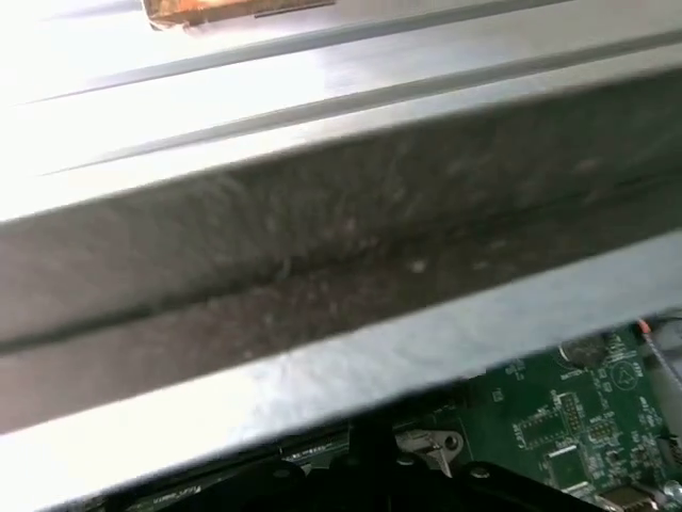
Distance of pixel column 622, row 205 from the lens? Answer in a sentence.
The range from the camera to pixel column 622, row 205 is 0.032 m.
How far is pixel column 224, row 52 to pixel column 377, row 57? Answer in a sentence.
A string stretched from pixel column 224, row 52 to pixel column 377, row 57 would measure 0.080 m.
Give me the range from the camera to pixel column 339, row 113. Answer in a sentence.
The estimated depth of pixel column 339, row 113 from the camera is 0.218 m.
